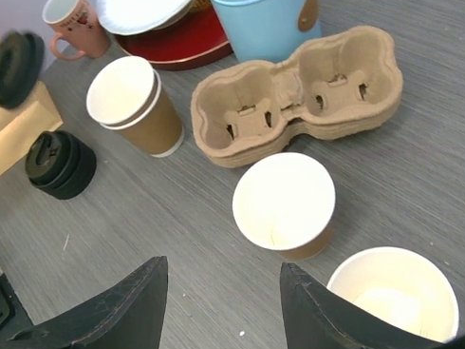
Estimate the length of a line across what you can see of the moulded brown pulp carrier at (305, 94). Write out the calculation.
Actual size ≈ 20.9 cm
Edges: (192, 127), (398, 68)
Size in the image = √((398 - 192)² + (127 - 68)²) = 214 px
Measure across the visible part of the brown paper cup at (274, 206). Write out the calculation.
Actual size ≈ 8.7 cm
Edges: (232, 206), (334, 206)
Size in the image = 334 - 232 = 102 px
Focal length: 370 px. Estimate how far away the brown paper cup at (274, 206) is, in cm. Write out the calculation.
Distance from the camera = focal length × actual size / size in the image = 370 × 8.7 / 102 = 31.6 cm
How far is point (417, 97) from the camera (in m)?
0.400
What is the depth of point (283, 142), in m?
0.385
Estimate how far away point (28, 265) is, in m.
0.516
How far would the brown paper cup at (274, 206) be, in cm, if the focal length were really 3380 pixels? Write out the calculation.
Distance from the camera = focal length × actual size / size in the image = 3380 × 8.7 / 102 = 288.3 cm
